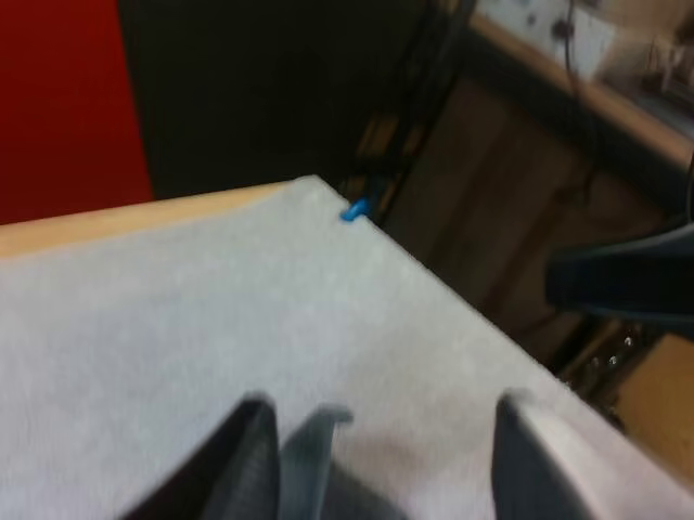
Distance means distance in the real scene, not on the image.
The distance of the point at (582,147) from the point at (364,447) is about 0.898 metres.
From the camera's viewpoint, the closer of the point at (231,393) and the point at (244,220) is the point at (231,393).
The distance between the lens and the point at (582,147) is 1.162 metres.
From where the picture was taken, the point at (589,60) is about 1.058 metres away.
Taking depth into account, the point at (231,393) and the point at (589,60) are 0.887 metres apart.
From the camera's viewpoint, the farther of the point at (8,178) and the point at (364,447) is the point at (8,178).
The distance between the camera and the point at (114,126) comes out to 0.940 metres.
